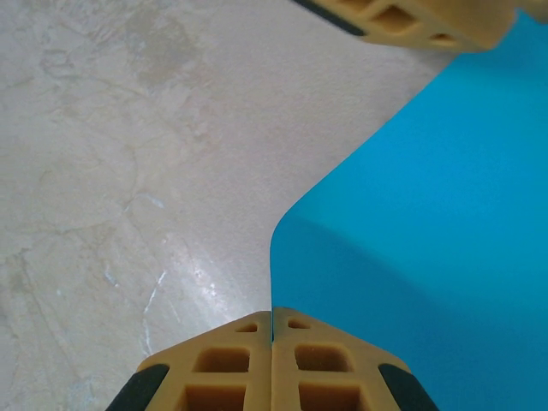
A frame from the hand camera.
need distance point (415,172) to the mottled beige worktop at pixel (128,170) 15.0 cm.
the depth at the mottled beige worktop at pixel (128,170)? 19.1 cm.
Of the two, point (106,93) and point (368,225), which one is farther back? Point (106,93).
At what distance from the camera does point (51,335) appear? 18.3 cm.
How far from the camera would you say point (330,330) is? 7.7 cm.
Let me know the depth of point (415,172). 12.7 cm.
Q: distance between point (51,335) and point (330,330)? 17.6 cm.
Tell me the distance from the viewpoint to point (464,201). 11.7 cm.
